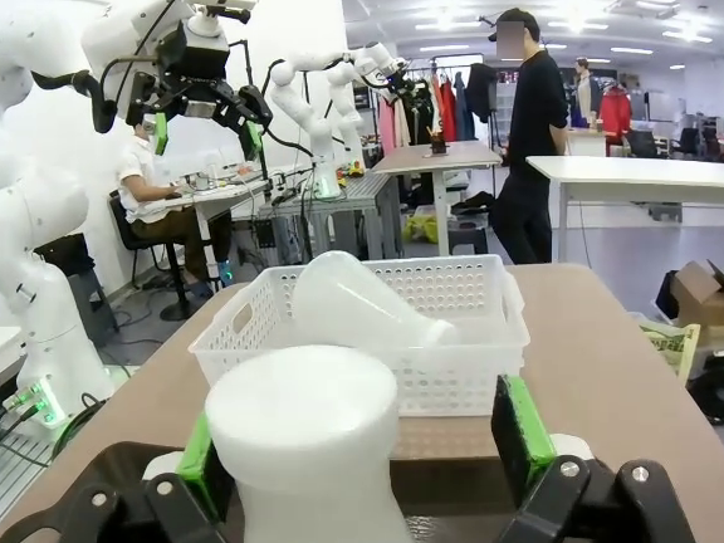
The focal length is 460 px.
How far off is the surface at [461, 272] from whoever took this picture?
~52 cm
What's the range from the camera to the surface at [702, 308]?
~147 cm
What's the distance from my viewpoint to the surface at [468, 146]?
~272 cm
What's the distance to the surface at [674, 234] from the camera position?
~340 cm
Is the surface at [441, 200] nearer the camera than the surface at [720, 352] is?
no
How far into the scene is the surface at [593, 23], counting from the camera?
~474 cm
